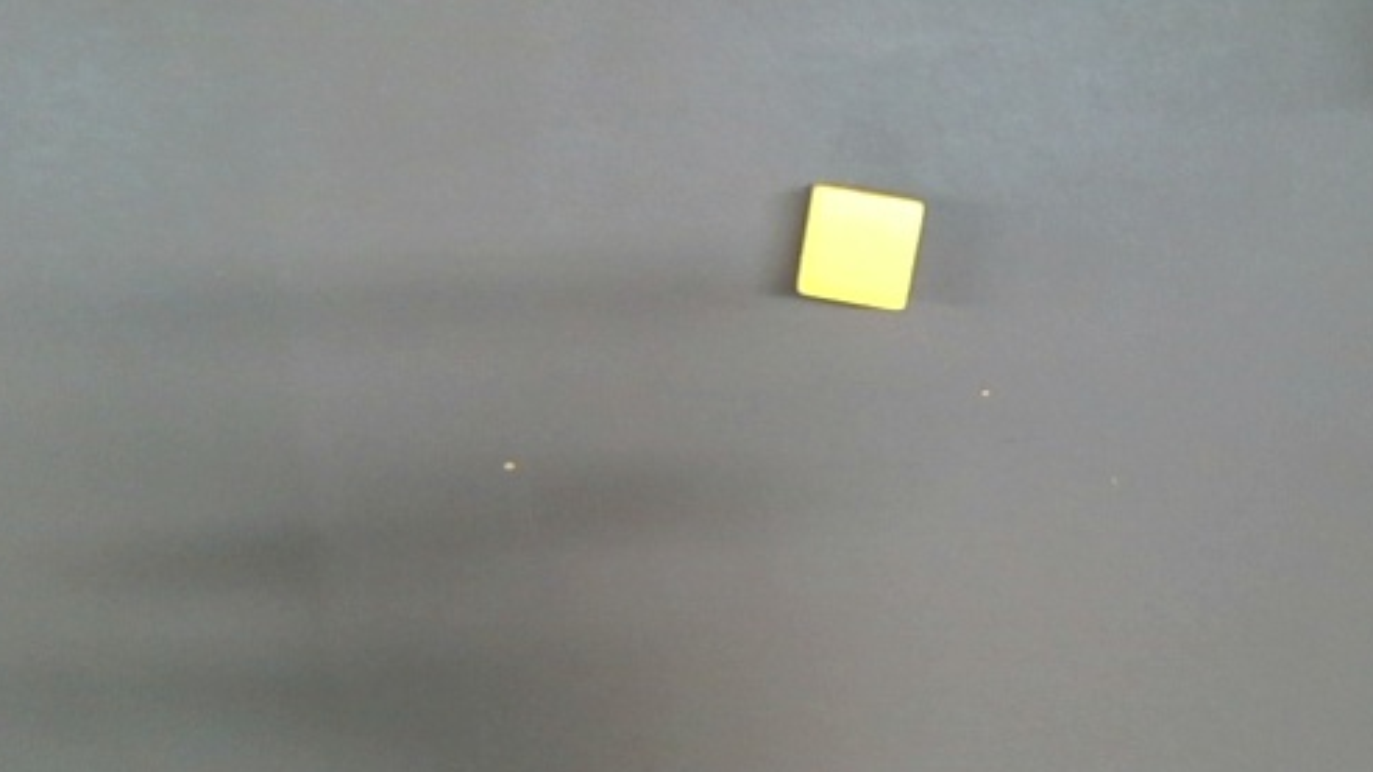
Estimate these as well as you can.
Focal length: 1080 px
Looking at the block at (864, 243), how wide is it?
5.8 cm
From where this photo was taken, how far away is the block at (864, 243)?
48.5 cm
